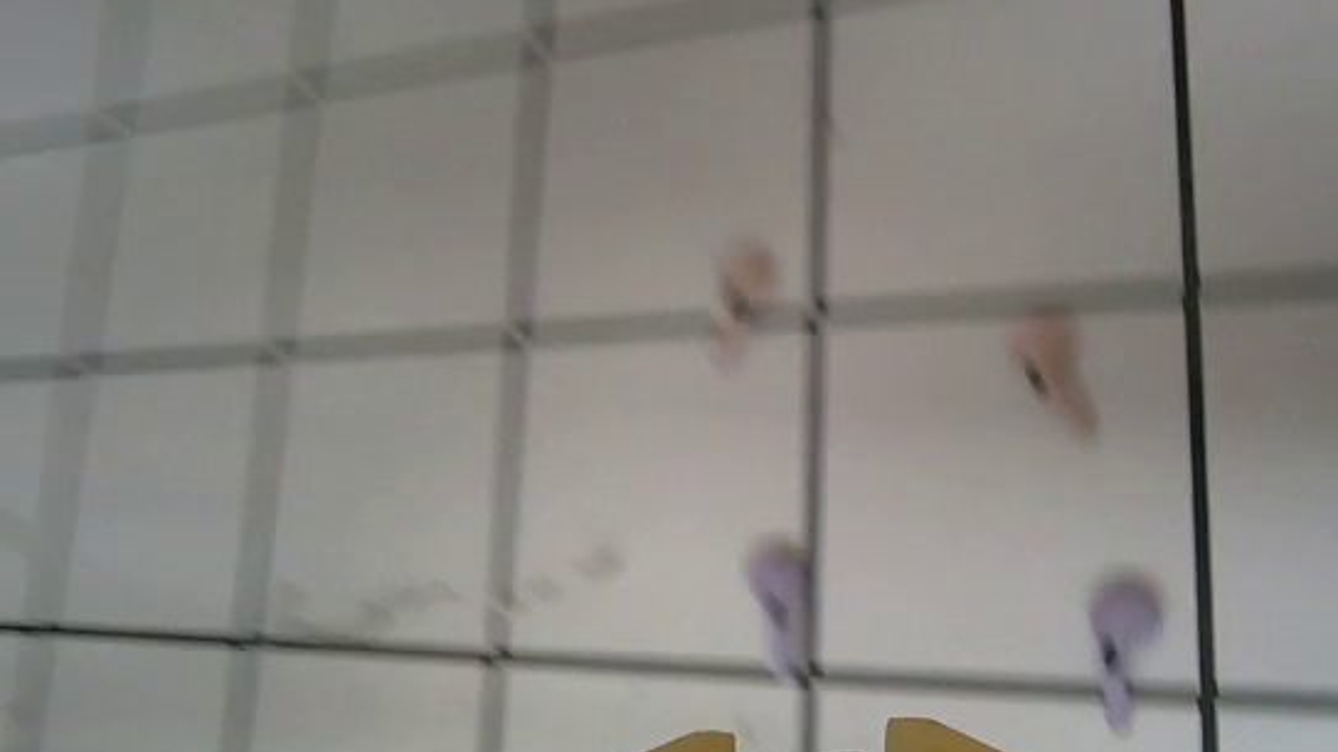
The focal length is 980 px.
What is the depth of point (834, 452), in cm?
27.1
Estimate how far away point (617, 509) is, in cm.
28.9
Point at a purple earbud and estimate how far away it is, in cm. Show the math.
Pixel: (1124, 610)
Edges: (1126, 573), (1126, 731)
Apparent size = 731 - 573 = 158 px
True size: about 3.8 cm
Depth = focal length * true size / apparent size = 980 * 3.8 / 158 = 23.6 cm
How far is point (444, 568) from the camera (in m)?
0.306
